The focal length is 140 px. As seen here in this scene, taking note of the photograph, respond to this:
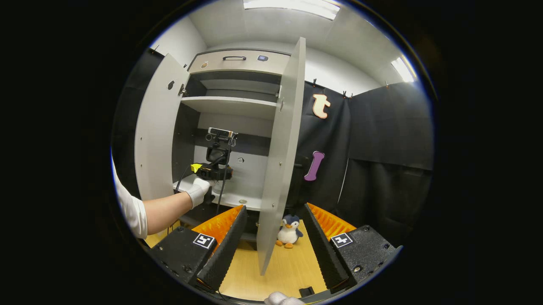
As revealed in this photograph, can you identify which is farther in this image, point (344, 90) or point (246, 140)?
point (344, 90)

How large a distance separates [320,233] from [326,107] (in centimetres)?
132.9

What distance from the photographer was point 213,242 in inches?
2.83

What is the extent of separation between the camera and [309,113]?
110.5 centimetres

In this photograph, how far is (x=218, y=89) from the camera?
62.0 centimetres

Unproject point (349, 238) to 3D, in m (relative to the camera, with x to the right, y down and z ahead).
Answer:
(0.054, 0.055, 0.068)

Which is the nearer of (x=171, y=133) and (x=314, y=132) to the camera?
(x=171, y=133)

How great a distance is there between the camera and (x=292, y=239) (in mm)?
677

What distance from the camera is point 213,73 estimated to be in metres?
0.424

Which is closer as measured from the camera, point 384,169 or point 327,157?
point 384,169

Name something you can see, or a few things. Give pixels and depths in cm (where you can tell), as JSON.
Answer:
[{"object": "penguin plush", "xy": [289, 231], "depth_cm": 67.9}, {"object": "shelf", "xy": [229, 105], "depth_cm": 44.4}, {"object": "wooden table", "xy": [254, 275]}, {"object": "small round disc", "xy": [242, 201]}]

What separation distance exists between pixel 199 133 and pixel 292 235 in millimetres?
829

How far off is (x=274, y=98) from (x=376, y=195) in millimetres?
1068

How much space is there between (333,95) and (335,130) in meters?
0.425

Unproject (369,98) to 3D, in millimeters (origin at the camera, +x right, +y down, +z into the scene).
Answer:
(948, -705, 900)

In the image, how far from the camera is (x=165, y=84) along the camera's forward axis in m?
0.311

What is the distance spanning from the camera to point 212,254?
2.62 inches

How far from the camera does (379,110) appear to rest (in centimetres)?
81.8
